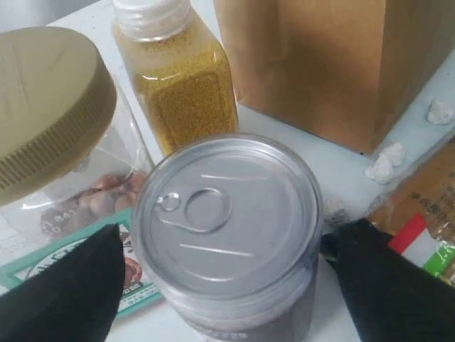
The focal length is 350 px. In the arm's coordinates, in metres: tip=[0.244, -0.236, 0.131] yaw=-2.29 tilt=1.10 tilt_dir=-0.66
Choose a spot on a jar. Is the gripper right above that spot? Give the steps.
Jar: pixel (175, 62)
Going straight down, the gripper lands at: (233, 257)
Error right in the picture ≈ -0.028 m
Error up in the picture ≈ 0.105 m
Picture right, in the arm's axes = (cos(yaw), sin(yaw)) = (cos(-2.29), sin(-2.29)) = (-0.659, -0.752)
Picture up, in the arm's axes = (-sin(yaw), cos(yaw)) = (0.752, -0.659)
Move = error right · picture right + error up · picture up = -0.028 · (-0.659, -0.752) + 0.105 · (0.752, -0.659) = (0.097, -0.048) m
Target = tip + move = (0.244, -0.236) + (0.097, -0.048) = (0.341, -0.284) m
Distance to move = √(0.097² + (-0.048)²) = 0.108 m
Lined up (within 0.02 m)? 0.108 ≥ 0.02, so no
